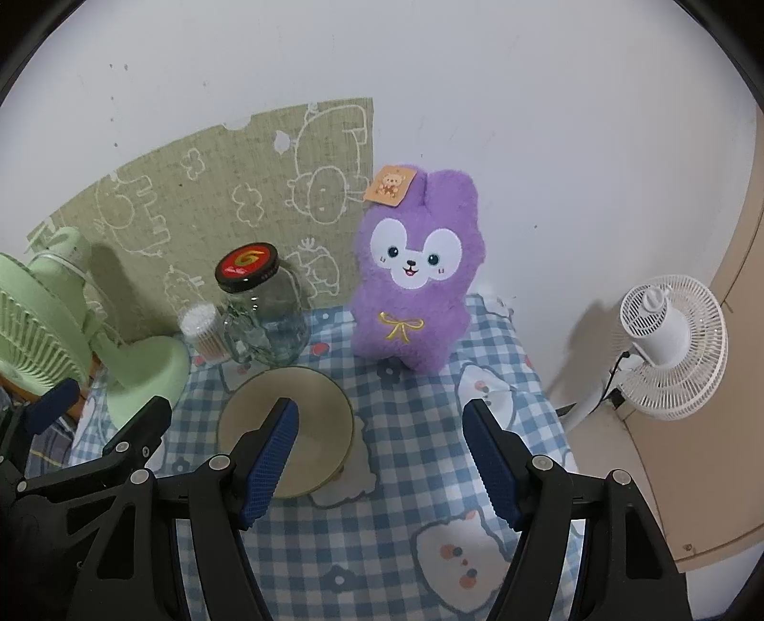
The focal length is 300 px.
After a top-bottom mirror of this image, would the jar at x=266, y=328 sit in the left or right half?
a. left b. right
a. left
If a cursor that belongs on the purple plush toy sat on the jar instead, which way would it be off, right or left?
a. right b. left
b. left
